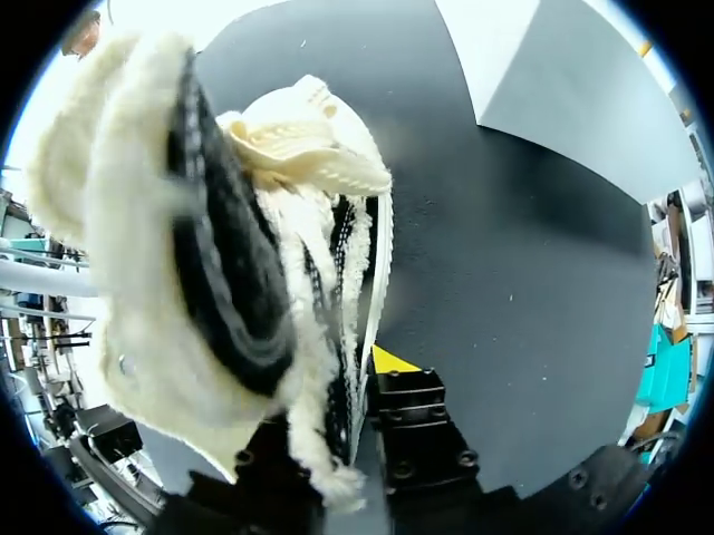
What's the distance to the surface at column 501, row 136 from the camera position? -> 13.9 cm
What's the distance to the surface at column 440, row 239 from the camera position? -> 13.5 cm
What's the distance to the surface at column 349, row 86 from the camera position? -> 15.2 cm
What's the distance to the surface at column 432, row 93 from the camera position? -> 14.7 cm
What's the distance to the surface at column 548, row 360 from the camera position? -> 12.0 cm
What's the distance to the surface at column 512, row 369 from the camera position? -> 12.3 cm
